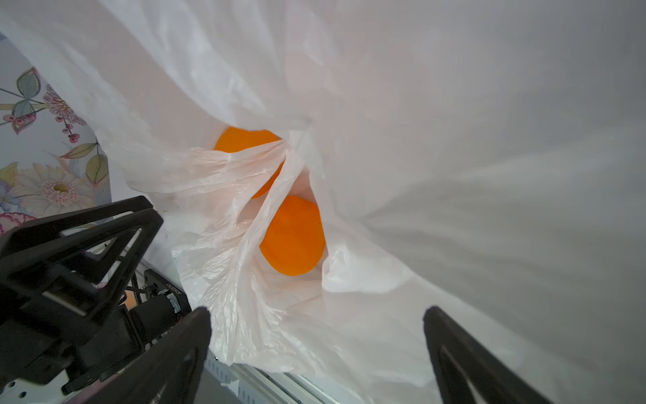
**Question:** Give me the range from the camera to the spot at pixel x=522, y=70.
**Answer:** 15.3 cm

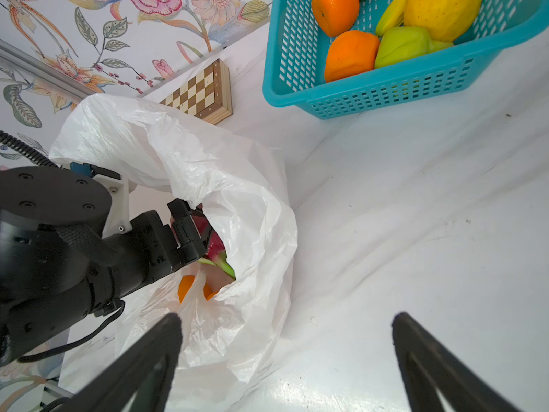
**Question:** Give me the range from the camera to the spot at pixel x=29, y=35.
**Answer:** 56.9 cm

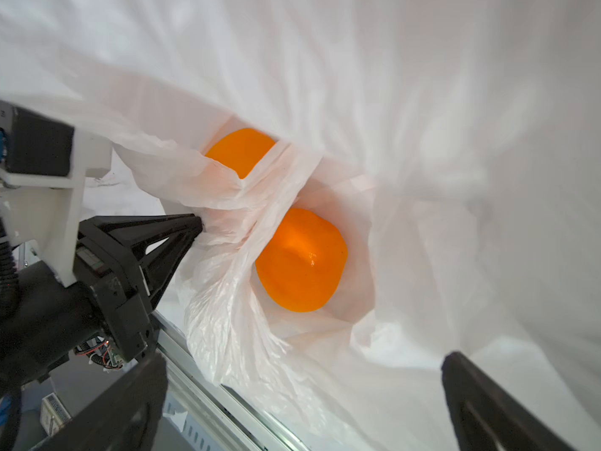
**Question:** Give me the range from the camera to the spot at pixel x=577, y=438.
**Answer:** 19.0 cm

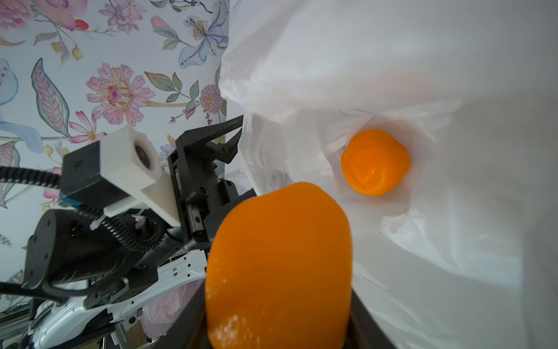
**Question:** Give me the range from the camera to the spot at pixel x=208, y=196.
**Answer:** 19.9 cm

